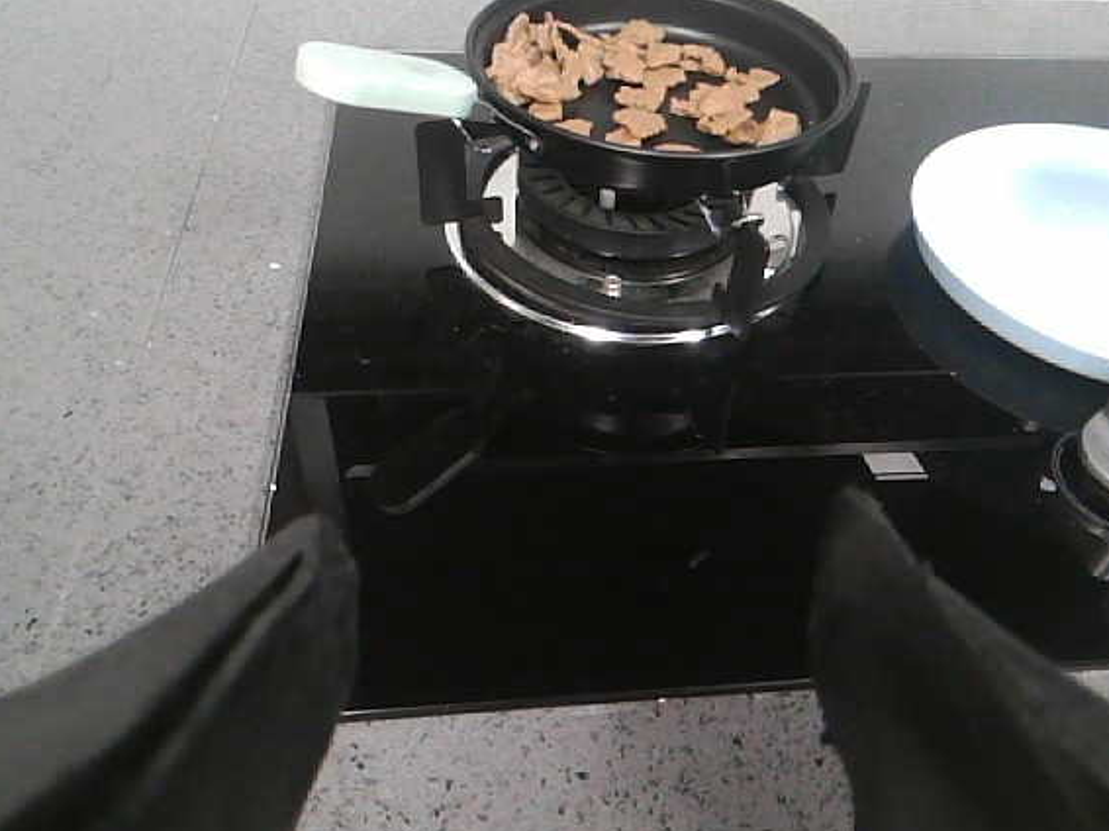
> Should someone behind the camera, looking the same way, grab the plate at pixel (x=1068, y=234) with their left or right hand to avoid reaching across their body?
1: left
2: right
2
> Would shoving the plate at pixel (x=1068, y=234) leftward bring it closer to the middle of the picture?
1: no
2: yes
2
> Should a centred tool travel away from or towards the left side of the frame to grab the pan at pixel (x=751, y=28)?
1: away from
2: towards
1
